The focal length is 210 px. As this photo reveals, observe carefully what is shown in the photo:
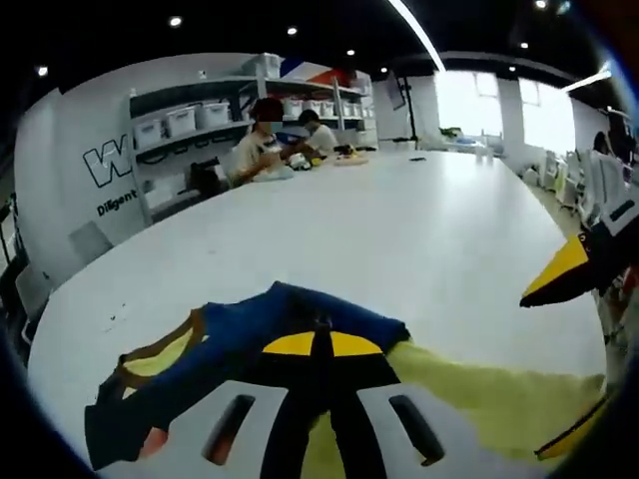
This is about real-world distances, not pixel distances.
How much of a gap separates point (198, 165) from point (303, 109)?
1.59 metres

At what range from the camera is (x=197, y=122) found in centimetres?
155.3

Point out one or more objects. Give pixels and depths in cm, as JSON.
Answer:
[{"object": "tabletop", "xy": [430, 239], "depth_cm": 27.9}]

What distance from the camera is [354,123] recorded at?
389.4cm

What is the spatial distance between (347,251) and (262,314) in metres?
0.14

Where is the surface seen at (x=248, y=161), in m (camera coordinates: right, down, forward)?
(-0.524, -0.536, 1.322)

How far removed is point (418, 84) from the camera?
4.07 m

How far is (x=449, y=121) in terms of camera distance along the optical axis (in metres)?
4.09

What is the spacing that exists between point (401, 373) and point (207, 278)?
0.897ft

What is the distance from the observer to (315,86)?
2.53 meters

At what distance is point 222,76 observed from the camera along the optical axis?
1.96 metres

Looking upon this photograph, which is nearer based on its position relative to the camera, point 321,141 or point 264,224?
point 264,224

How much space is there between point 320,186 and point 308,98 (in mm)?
3287

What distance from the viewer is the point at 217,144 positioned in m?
2.25

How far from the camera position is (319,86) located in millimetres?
2550

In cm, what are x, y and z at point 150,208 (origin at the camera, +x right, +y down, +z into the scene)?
(-146.0, -26.1, 132.0)

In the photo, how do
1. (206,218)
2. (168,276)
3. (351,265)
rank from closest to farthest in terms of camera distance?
(351,265), (168,276), (206,218)

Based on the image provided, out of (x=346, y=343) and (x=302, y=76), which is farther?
(x=302, y=76)
